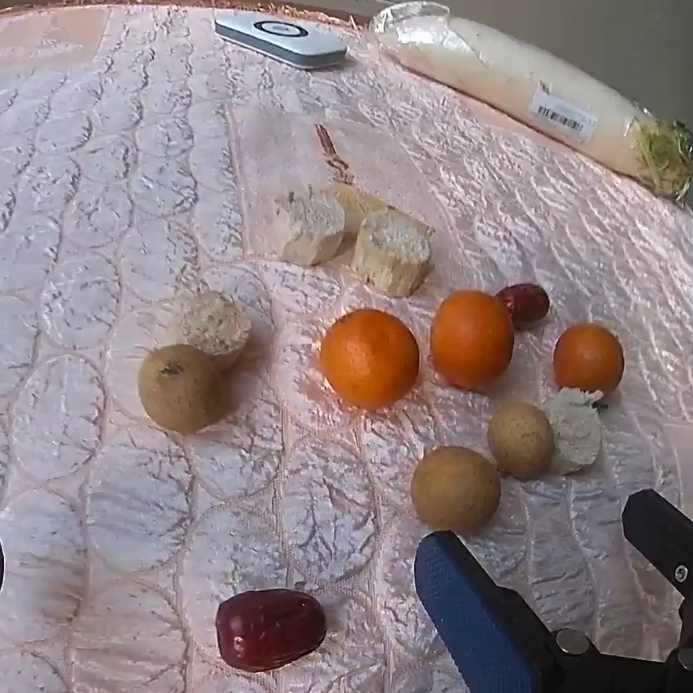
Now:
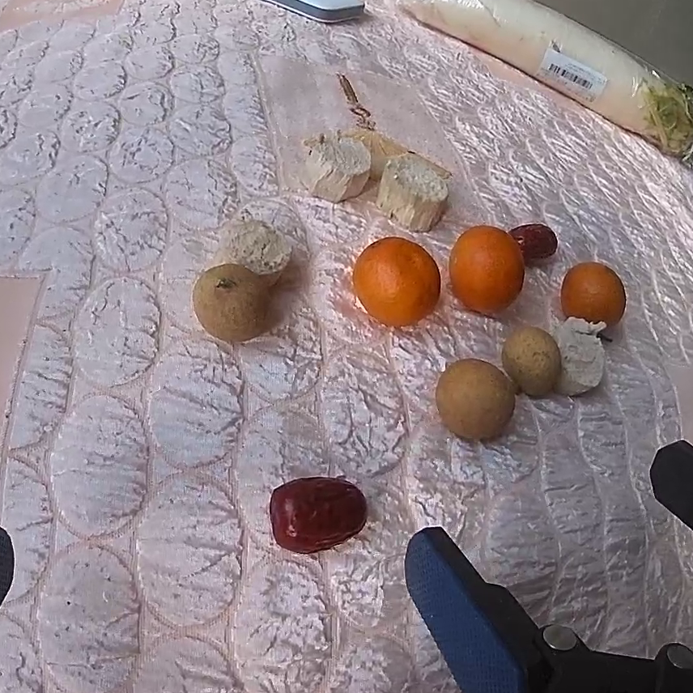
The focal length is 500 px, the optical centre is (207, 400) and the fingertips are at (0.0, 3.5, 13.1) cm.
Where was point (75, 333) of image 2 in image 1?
[13, 417]
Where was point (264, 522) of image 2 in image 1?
[211, 635]
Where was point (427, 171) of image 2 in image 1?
[406, 229]
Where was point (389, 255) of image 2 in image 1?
[360, 331]
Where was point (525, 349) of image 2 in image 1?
[514, 430]
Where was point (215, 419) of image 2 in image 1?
[160, 520]
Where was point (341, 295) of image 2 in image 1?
[307, 374]
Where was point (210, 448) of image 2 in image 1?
[153, 551]
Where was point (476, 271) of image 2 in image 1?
[460, 343]
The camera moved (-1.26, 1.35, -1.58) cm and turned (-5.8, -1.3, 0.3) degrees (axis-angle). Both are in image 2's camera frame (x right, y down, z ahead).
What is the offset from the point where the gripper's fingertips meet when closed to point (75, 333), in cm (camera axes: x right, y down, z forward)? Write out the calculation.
In image 1: (13, 417)
Lens distortion: too large to triangulate
Estimated depth: about 16.6 cm
Right of the camera = (x - centre x) * depth / focal length = (75 - 207) * 16.6 / 500 = -4.4 cm
Down from the camera = (y - centre y) * depth / focal length = (333 - 400) * 16.6 / 500 = -2.2 cm
Offset = (right, down, depth) - fingertips = (-4.4, -2.2, 16.6) - (0.0, 3.5, 13.1) = (-4.4, -5.7, 3.5) cm
Between the fingers? no
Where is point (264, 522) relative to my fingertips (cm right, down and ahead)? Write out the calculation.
In image 1: (211, 635)
Lens distortion: too large to triangulate
Estimated depth: about 14.4 cm
Right of the camera = (x - centre x) * depth / focal length = (264 - 207) * 14.4 / 500 = 1.6 cm
Down from the camera = (y - centre y) * depth / focal length = (522 - 400) * 14.4 / 500 = 3.5 cm
Offset = (right, down, depth) - fingertips = (1.6, 3.5, 14.4) - (0.0, 3.5, 13.1) = (1.6, 0.0, 1.3) cm
Between the fingers? maybe
